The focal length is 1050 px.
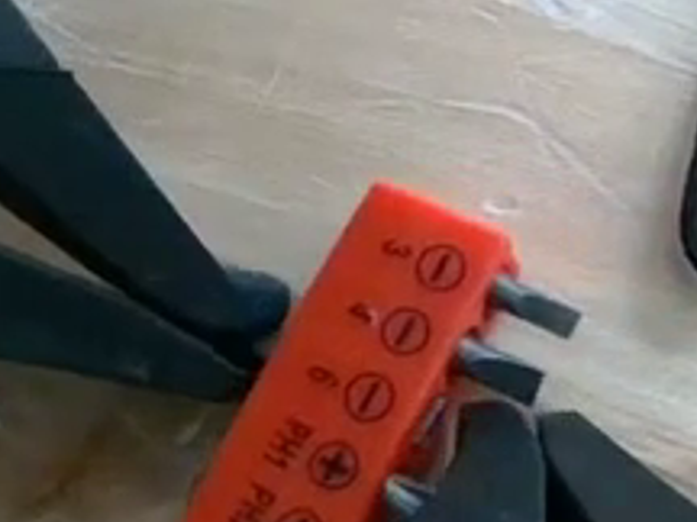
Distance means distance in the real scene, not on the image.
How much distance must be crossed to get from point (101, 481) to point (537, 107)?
0.066 meters

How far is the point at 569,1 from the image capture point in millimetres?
127

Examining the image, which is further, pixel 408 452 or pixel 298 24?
pixel 298 24

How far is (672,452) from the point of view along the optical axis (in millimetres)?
108

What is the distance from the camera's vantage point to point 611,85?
12.3 cm

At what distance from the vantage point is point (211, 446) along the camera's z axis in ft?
0.390

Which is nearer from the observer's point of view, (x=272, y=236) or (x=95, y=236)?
(x=95, y=236)

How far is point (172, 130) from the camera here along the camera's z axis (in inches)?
5.26

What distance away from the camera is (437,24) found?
0.130 m

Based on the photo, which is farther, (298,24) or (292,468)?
(298,24)

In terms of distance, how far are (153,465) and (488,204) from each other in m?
0.048

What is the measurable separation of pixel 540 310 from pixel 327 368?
23 mm

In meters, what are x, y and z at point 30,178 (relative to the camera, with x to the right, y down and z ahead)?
(-0.028, -0.007, 0.098)

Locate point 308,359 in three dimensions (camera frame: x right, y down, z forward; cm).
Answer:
(-0.4, 1.0, 10.7)

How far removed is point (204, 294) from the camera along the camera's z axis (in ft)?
0.362

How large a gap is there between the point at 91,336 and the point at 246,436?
0.059 feet

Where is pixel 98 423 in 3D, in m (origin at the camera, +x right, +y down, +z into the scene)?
(-0.028, 0.019, 0.123)

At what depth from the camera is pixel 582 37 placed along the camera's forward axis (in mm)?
126

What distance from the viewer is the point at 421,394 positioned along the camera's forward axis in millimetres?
103
